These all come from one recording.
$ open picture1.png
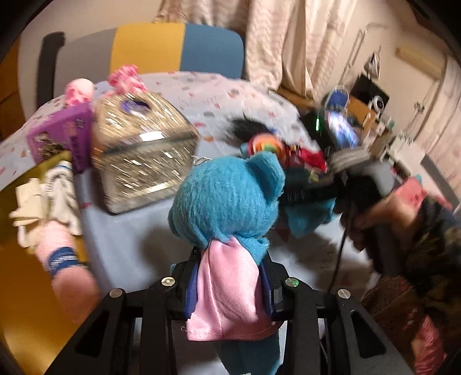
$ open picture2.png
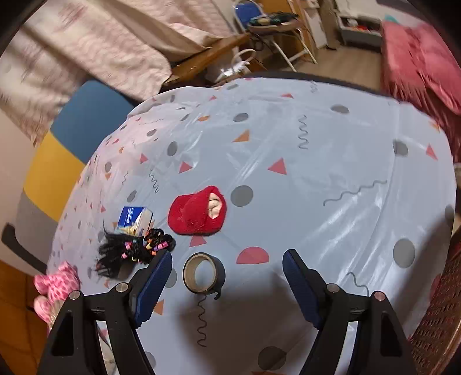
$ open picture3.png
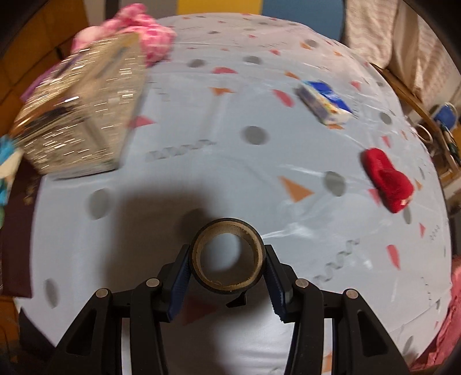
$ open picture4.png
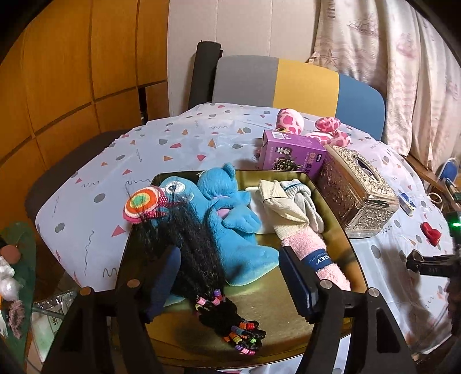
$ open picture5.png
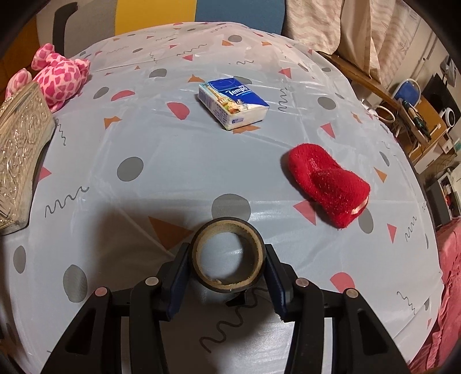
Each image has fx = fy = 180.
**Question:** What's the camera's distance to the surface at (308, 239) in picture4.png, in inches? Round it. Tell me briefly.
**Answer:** 8 in from the camera.

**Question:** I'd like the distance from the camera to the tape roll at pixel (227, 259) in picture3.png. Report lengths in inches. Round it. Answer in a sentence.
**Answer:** It's roughly 5 in from the lens.

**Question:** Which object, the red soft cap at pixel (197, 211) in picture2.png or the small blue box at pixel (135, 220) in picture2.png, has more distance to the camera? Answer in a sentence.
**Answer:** The small blue box, it's more distant.

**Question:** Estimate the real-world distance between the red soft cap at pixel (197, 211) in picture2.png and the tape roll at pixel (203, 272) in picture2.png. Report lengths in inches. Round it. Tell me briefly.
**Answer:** Looks like 3 in.

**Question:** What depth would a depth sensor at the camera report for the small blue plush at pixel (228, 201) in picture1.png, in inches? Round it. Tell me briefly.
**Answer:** Maybe 4 in.

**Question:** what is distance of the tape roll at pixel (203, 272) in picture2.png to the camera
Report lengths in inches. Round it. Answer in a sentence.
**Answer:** It's about 8 in away.

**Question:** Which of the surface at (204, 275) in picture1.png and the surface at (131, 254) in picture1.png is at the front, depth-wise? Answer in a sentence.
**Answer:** It's the surface at (204, 275) in picture1.png.

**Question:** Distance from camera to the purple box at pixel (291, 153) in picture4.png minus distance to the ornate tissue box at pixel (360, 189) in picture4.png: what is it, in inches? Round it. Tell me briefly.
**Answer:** Close to 3 in.

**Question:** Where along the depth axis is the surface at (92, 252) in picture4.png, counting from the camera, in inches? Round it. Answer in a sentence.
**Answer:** The camera is 9 in from the surface at (92, 252) in picture4.png.

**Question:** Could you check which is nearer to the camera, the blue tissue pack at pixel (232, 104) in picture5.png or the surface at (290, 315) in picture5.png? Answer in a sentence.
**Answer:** That would be the surface at (290, 315) in picture5.png.

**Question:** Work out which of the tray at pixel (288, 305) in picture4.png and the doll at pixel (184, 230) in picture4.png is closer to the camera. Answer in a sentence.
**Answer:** That's the doll.

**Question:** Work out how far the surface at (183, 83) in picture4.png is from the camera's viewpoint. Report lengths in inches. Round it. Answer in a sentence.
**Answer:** It's roughly 46 in from the lens.

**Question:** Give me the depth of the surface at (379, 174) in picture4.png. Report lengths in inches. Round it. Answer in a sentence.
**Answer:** It's 10 in away.

